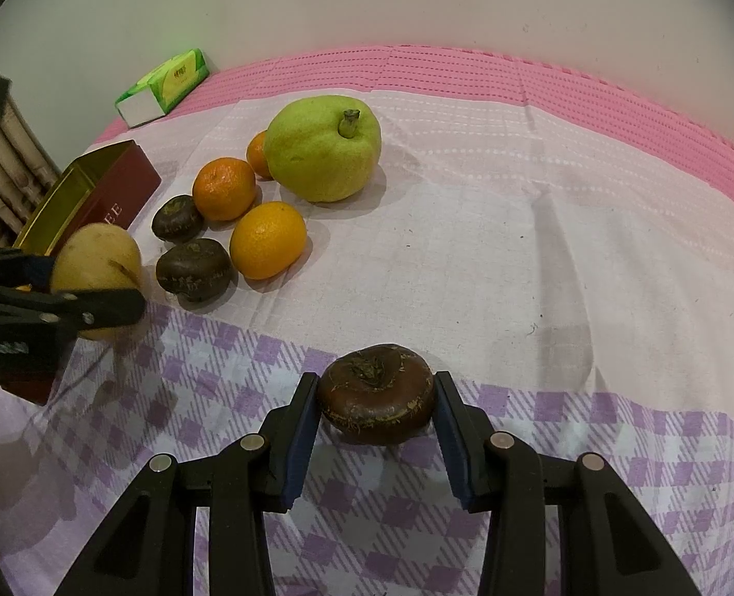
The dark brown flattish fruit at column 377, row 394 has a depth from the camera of 10cm.
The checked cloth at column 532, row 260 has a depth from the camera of 14cm.
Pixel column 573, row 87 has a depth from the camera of 24cm.
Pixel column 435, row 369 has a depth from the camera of 13cm.
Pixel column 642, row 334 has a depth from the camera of 11cm.
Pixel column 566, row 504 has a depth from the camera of 6cm.
